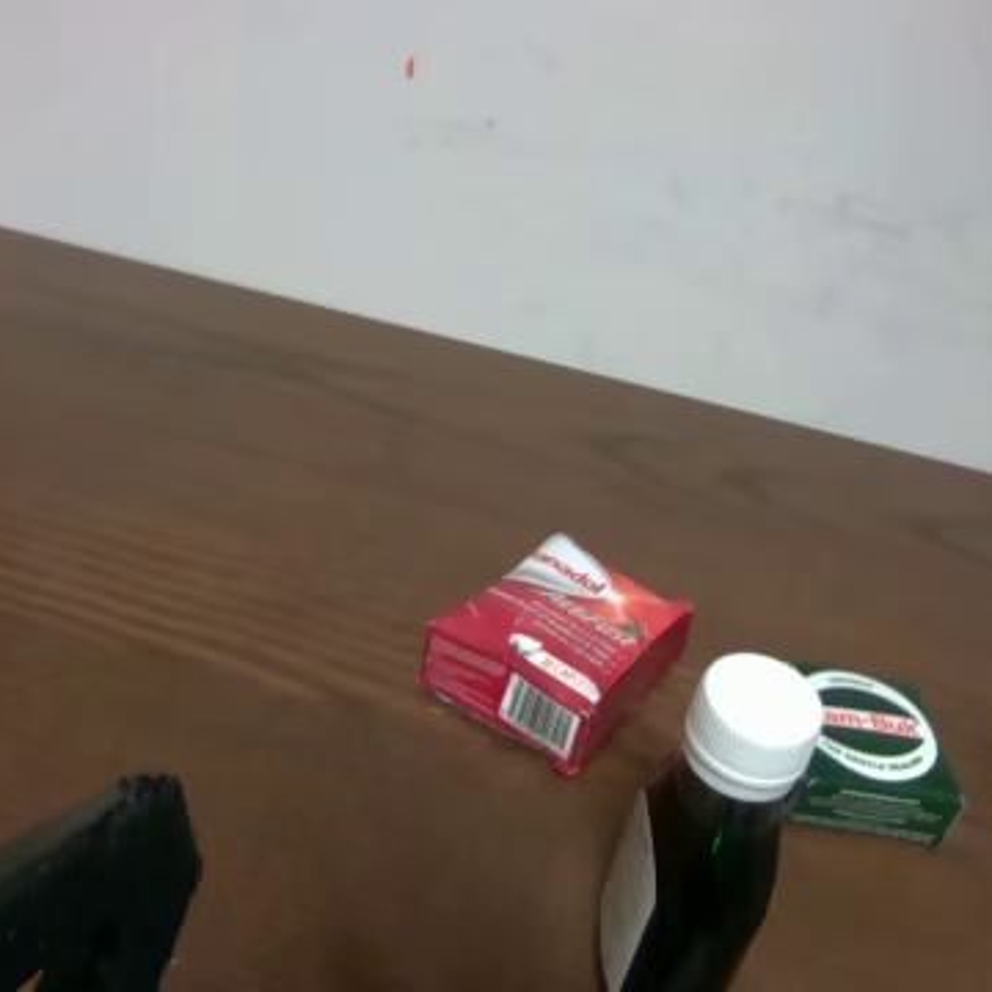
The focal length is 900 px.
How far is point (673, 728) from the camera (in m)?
0.35
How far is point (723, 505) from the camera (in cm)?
50.7
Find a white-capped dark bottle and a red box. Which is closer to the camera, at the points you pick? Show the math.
White-capped dark bottle: at (706, 844), depth: about 21.2 cm
Red box: at (555, 648), depth: about 31.8 cm
Comparison: 21.2 < 31.8
Answer: white-capped dark bottle
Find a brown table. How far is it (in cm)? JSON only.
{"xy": [122, 552], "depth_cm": 37.0}
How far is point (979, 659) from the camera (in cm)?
43.4
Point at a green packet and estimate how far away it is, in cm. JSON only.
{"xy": [880, 759], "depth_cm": 32.3}
